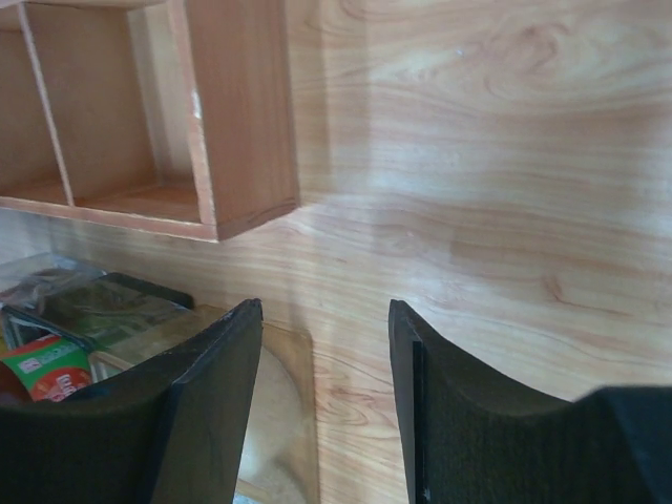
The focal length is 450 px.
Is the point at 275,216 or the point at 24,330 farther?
the point at 24,330

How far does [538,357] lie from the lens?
0.518 feet

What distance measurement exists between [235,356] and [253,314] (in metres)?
0.02

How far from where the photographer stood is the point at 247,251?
0.22 meters

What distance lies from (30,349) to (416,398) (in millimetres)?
193

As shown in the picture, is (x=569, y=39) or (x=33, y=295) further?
(x=33, y=295)

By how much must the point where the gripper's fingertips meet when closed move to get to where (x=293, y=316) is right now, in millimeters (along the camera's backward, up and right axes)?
(-68, -12, -16)

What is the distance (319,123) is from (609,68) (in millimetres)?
97

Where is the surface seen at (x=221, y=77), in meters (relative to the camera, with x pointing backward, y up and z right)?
(-0.146, 0.057, -0.037)

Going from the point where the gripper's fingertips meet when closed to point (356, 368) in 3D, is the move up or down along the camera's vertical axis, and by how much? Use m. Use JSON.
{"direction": "down", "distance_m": 0.034}

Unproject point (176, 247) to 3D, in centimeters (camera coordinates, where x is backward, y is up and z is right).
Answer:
(-24.9, 0.3, -8.7)

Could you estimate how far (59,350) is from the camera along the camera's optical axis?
0.21m

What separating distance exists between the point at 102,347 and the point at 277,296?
8.1 cm

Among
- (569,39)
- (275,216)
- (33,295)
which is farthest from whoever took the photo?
(33,295)

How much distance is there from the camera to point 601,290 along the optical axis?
14.0 centimetres

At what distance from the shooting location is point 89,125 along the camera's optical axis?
0.20m

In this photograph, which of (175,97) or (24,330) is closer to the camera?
(175,97)

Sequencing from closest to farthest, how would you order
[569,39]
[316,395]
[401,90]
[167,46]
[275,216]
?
[569,39]
[401,90]
[275,216]
[167,46]
[316,395]

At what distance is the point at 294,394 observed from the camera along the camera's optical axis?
0.23 meters

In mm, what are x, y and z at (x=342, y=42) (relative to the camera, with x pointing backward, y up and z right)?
(-159, 74, 3)

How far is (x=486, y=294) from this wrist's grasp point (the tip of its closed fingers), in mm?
59

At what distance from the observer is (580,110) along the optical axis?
0.13 meters

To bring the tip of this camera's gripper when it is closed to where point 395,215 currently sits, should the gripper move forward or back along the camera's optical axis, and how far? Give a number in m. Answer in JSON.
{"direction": "forward", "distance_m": 0.021}

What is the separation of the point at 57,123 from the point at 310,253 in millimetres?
118

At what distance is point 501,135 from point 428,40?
1.51 inches

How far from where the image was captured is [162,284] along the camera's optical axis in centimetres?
26.8

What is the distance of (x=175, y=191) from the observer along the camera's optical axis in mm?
215
